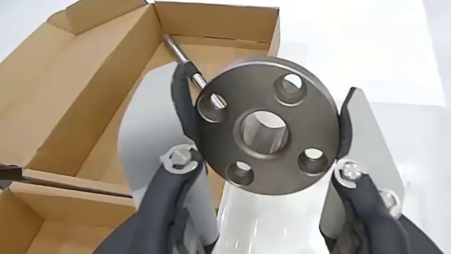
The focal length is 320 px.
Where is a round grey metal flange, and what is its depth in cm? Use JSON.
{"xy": [272, 139], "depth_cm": 13.0}
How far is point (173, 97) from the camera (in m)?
0.112
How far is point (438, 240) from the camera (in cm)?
30.6
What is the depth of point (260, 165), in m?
0.127
